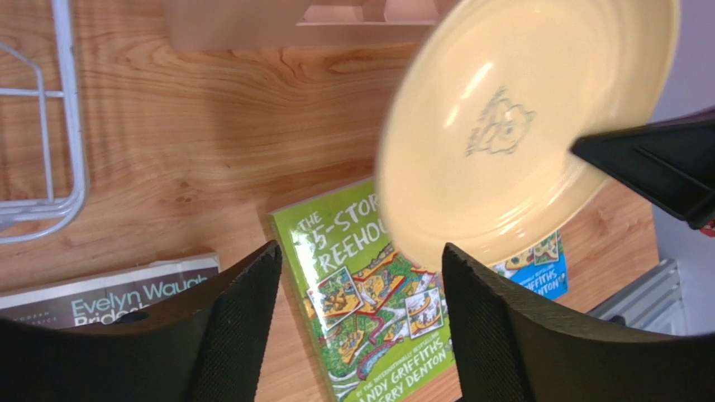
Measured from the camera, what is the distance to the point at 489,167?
0.225 metres

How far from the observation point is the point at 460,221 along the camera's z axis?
0.233m

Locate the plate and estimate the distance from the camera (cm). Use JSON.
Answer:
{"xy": [504, 125], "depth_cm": 21.2}

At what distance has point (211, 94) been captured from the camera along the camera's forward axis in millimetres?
272

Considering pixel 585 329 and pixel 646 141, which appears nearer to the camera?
pixel 585 329

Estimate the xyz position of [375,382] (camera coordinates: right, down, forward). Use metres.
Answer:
(0.011, 0.152, 0.309)

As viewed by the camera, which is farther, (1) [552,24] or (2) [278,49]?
(2) [278,49]

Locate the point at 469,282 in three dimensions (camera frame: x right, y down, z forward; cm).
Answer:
(3.2, 2.3, 10.7)

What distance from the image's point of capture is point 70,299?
210mm

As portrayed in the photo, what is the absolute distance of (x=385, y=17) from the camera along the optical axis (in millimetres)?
303

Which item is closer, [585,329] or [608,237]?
[585,329]

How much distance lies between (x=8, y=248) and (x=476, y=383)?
0.270 metres

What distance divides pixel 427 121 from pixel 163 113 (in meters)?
0.193

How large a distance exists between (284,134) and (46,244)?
17.3 cm

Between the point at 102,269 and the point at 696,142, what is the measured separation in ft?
1.253

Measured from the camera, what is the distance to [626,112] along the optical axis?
23.6 cm

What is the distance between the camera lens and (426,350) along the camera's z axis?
0.335 metres

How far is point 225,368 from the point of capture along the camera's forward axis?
88 millimetres
